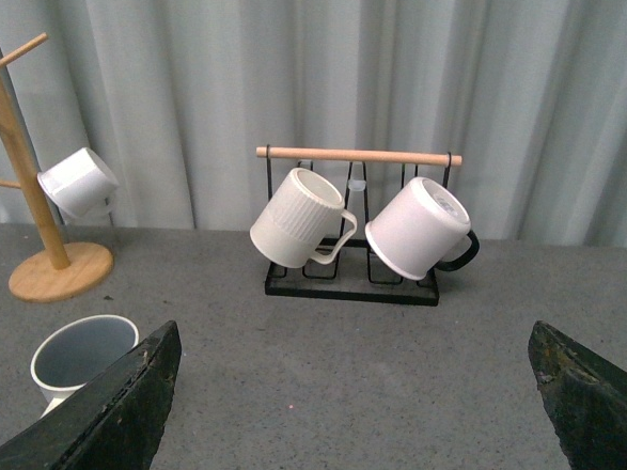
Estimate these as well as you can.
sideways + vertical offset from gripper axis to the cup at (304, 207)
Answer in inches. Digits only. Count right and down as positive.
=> -0.7, 5.5
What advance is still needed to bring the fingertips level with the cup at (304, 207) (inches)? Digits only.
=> 13.8
